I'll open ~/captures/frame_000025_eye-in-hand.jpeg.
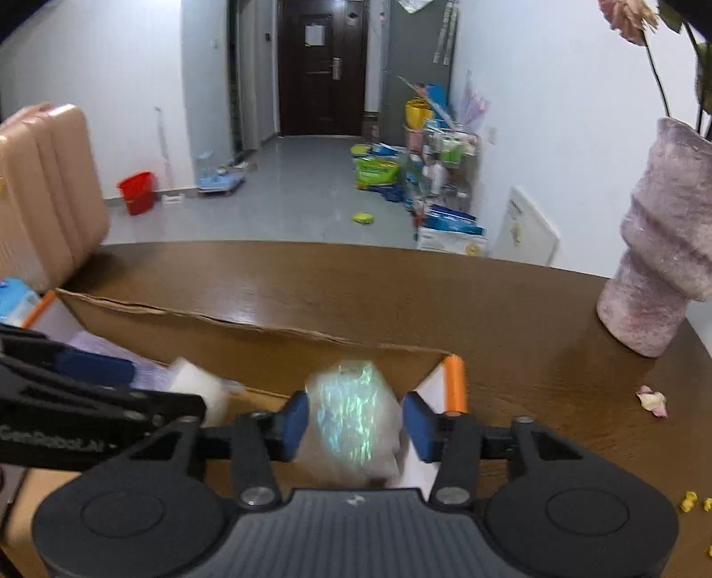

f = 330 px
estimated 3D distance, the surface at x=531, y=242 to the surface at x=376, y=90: 11.9 feet
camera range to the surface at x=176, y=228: 6.4 feet
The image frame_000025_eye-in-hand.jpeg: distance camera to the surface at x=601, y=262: 2.0 feet
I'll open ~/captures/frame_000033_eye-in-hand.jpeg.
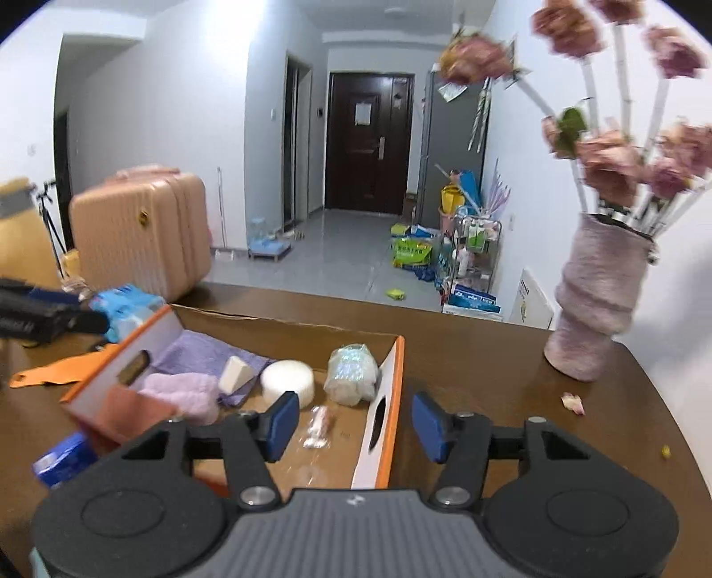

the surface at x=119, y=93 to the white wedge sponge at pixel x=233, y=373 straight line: 12.3 feet
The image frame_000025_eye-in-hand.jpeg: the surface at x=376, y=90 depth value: 11.2 feet
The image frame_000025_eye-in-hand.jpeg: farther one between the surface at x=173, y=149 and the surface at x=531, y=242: the surface at x=173, y=149
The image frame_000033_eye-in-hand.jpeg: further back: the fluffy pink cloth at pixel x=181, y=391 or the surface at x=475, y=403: the surface at x=475, y=403
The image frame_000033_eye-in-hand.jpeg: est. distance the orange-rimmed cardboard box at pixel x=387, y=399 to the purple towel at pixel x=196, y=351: 0.8 feet
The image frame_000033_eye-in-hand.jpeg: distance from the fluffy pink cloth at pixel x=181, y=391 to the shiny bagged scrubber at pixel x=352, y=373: 0.6 feet
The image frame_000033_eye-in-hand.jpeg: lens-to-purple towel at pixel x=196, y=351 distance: 1.2 feet
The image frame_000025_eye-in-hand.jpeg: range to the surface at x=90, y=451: 0.2 feet
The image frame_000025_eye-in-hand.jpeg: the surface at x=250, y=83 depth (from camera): 9.0 feet
